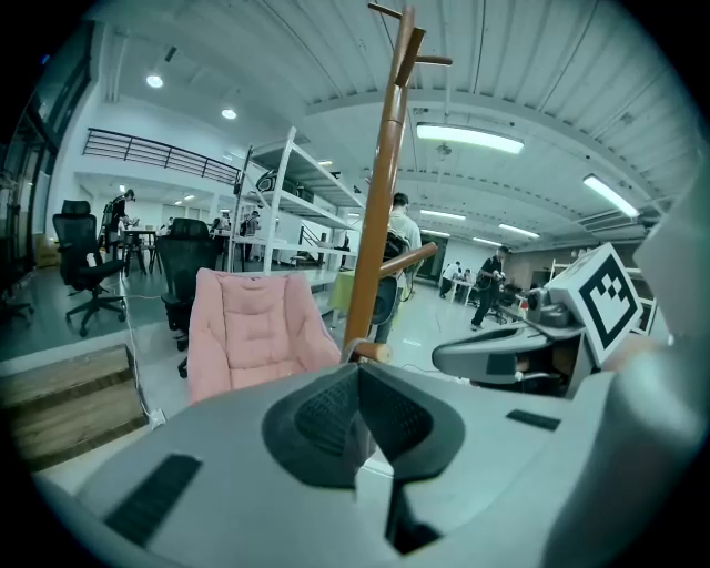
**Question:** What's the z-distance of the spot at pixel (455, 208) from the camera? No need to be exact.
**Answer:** 143 inches

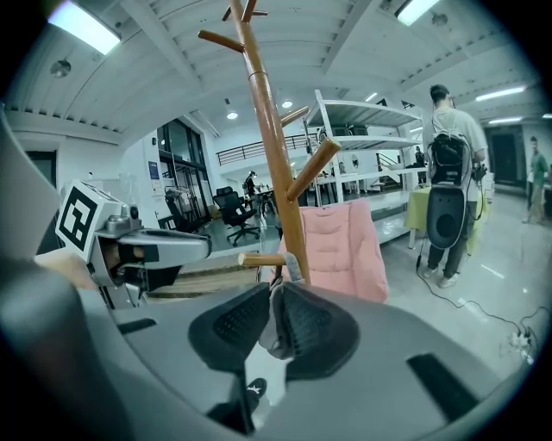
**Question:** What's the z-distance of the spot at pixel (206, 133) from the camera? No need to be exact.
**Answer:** 171 inches

